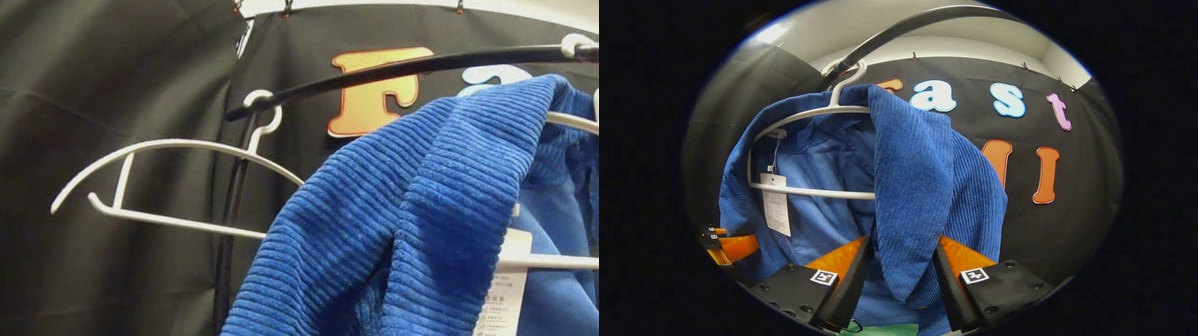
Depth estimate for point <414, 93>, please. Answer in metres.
The camera is 0.797 m from point <414, 93>.
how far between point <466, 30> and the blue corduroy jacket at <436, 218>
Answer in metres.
I get 0.998 m.
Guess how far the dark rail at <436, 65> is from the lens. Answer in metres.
The dark rail at <436, 65> sits about 0.263 m away.
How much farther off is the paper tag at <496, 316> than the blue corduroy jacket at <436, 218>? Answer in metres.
The paper tag at <496, 316> sits 0.042 m further back.
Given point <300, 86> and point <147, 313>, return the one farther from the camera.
Point <147, 313>, I'd say.
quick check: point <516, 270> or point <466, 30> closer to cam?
Point <516, 270> is closer to the camera.
